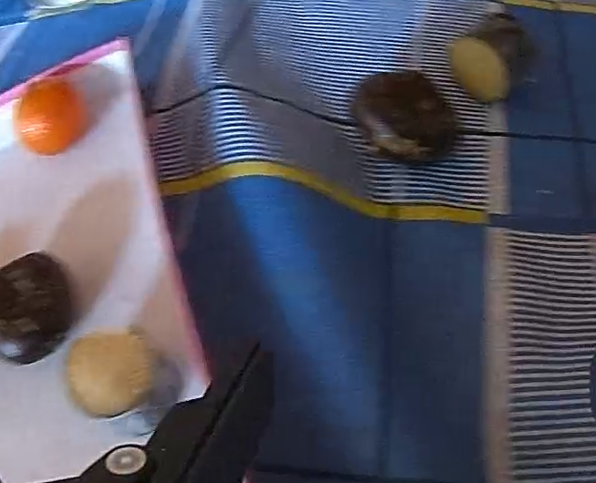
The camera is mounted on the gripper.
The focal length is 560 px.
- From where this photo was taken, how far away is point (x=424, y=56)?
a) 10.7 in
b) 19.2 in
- a)
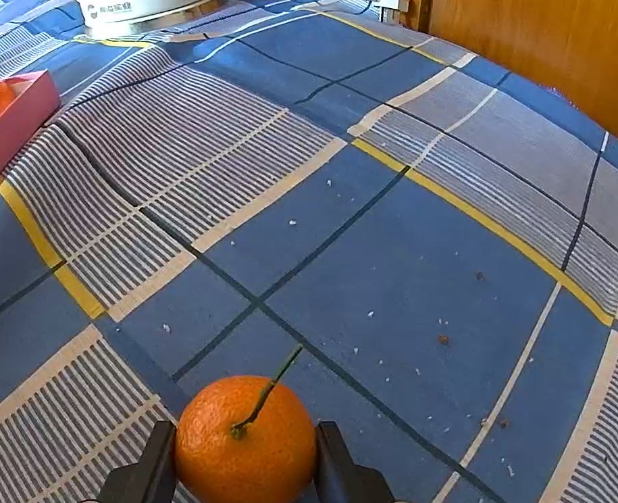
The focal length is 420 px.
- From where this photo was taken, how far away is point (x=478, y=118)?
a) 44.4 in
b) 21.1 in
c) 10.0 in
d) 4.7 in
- c)
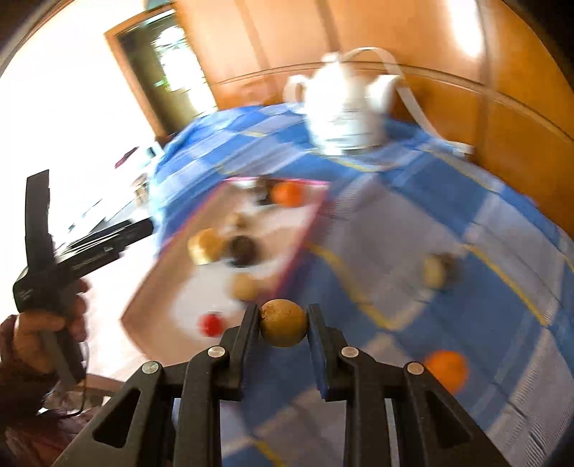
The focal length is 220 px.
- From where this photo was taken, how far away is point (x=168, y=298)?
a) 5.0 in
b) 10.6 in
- b)
